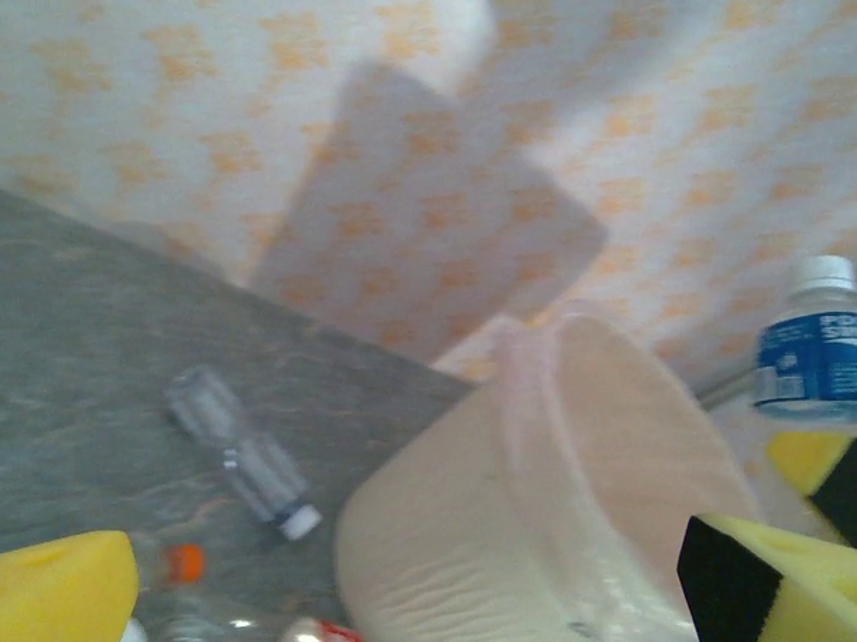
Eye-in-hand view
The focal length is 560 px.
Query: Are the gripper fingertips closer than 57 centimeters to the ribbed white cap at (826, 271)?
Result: yes
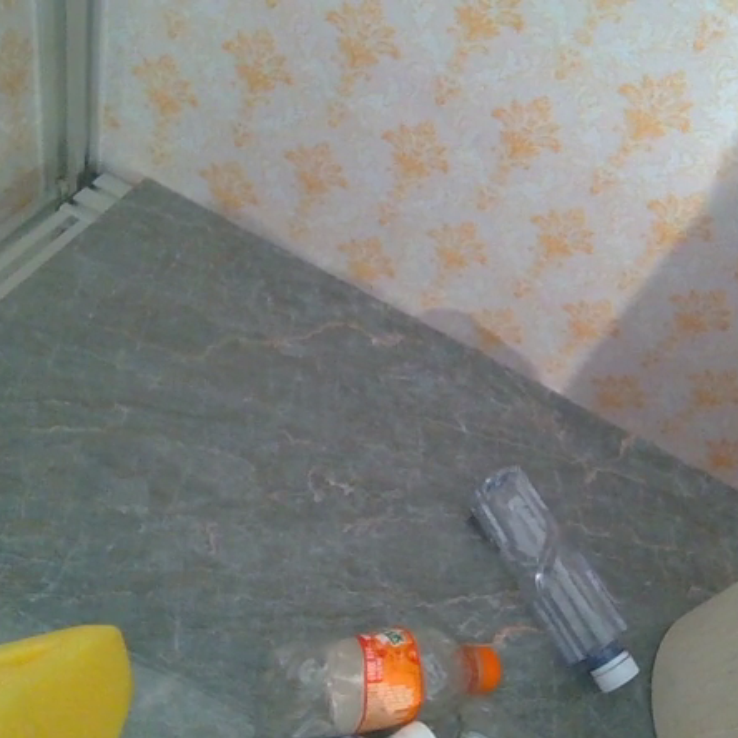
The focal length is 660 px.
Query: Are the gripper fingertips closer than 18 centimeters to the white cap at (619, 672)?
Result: no
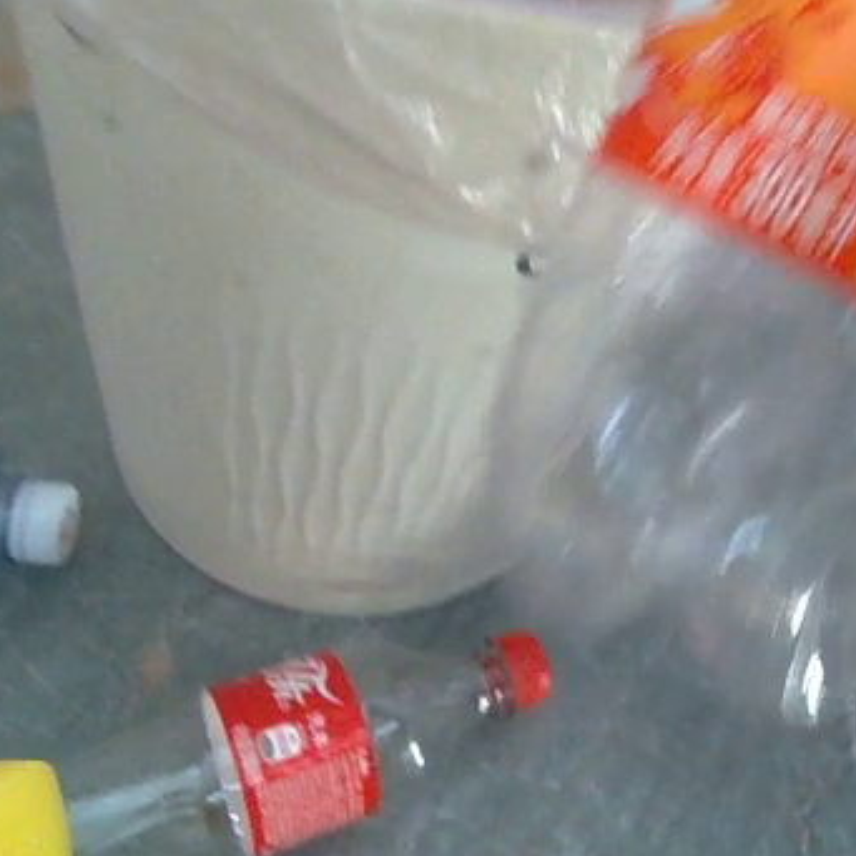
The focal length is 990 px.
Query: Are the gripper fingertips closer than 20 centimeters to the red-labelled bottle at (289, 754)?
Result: no
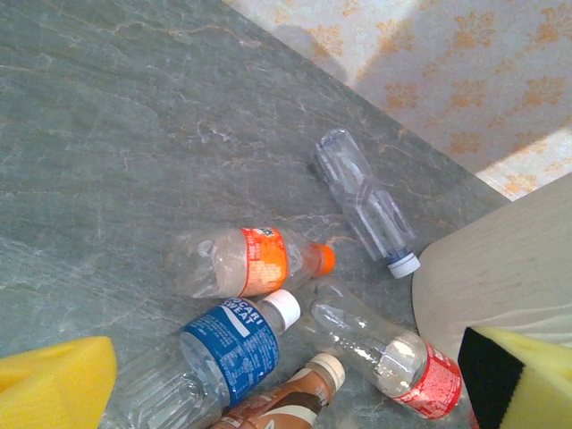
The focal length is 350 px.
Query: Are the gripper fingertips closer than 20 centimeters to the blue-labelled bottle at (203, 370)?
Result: yes
